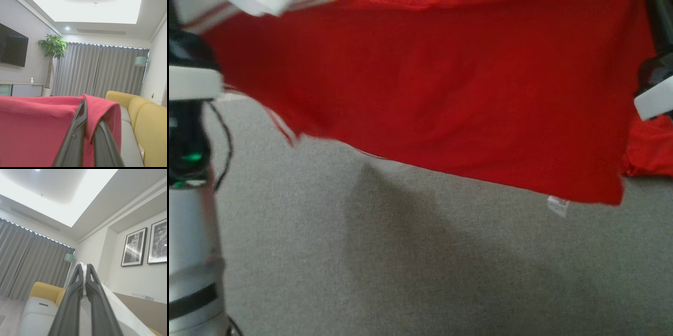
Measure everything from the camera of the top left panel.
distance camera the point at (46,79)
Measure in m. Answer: Its depth is about 3.89 metres.
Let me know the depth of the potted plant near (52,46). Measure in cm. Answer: It's about 337 centimetres away.
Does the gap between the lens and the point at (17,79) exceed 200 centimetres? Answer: yep
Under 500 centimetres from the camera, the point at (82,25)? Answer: yep
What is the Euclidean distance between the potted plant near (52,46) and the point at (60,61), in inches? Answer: About 40 inches.
